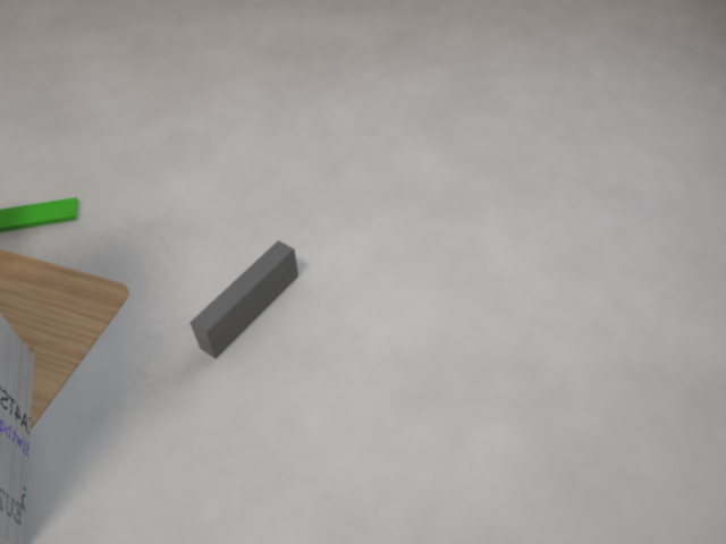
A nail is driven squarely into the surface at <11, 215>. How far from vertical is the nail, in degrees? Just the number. 0
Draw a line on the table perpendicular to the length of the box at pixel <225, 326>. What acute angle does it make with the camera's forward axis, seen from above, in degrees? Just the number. 55
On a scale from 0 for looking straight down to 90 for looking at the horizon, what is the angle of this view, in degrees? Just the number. 40
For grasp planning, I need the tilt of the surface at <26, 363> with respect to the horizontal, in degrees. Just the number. 90
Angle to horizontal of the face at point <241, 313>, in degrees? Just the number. 90
